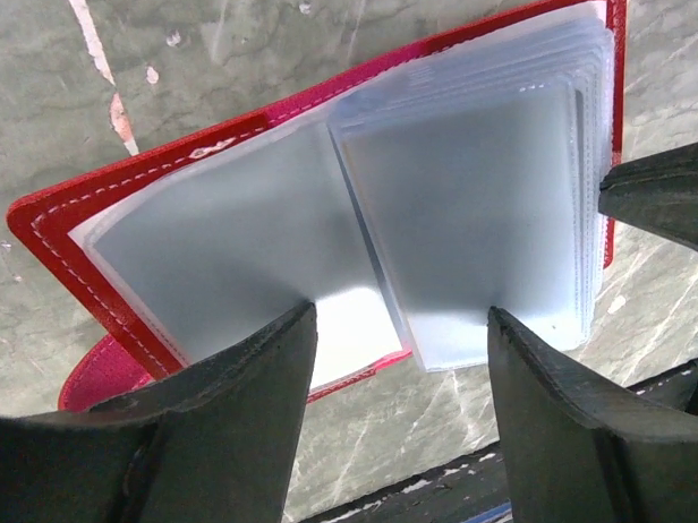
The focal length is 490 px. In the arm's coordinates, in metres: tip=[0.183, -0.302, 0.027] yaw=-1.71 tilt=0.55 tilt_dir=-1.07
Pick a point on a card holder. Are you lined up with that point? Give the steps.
Card holder: at (54, 226)
Spot straight below the gripper: (400, 315)
Gap right in the image: about -0.077 m
Gap up in the image: about 0.041 m
Image right, in the arm's axes = (cos(yaw), sin(yaw)) = (cos(-1.71), sin(-1.71)) = (-0.139, -0.990)
Image up, in the arm's axes = (-sin(yaw), cos(yaw)) = (0.990, -0.139)
Move = gap right * image right + gap up * image up = -0.077 * (-0.139, -0.990) + 0.041 * (0.990, -0.139) = (0.051, 0.071) m
New position = tip + move = (0.183, -0.302) + (0.051, 0.071) = (0.234, -0.231) m
Length of the move = sqrt(0.051^2 + 0.071^2) = 0.087 m
Lined up (within 0.02 m)? 0.087 >= 0.02, so no
